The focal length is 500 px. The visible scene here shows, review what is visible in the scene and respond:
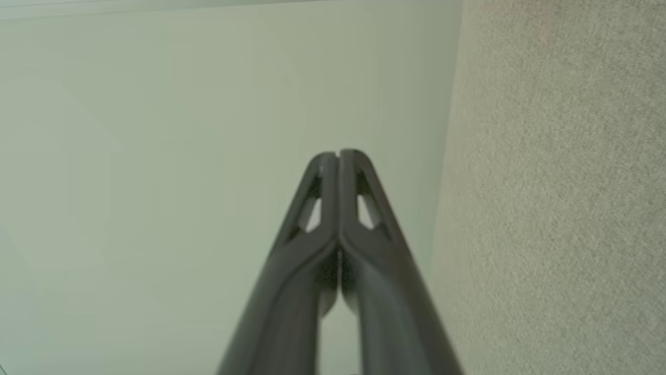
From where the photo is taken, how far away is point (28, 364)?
1.110 meters

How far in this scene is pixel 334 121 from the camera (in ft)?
2.692

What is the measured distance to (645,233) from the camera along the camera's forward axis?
210mm

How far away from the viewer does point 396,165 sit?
2.932ft

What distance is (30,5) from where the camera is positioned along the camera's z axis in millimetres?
628

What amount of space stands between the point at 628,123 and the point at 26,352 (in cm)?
121.5

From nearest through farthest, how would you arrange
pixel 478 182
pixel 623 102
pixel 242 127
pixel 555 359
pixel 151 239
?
pixel 623 102, pixel 555 359, pixel 478 182, pixel 242 127, pixel 151 239

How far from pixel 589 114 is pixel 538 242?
0.304ft

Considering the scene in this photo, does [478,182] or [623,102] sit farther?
[478,182]

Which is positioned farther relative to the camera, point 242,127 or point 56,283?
point 56,283

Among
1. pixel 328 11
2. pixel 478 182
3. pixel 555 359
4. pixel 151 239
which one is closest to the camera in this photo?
pixel 555 359

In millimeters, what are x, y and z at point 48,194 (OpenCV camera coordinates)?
(-470, 12, 832)

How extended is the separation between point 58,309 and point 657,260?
1.065 meters

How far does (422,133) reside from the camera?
0.855 metres

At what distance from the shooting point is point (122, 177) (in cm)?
83.2

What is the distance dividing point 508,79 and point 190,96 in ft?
1.810

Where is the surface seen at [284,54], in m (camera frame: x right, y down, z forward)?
(-0.070, -0.197, 0.734)

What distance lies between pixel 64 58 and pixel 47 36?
0.037 metres

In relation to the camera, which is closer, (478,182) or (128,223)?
(478,182)

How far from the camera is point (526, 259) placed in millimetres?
321

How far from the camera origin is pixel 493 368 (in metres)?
0.397

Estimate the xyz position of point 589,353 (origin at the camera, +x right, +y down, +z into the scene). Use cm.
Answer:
(12.7, 8.1, 26.2)

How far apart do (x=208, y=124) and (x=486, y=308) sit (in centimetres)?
53.7
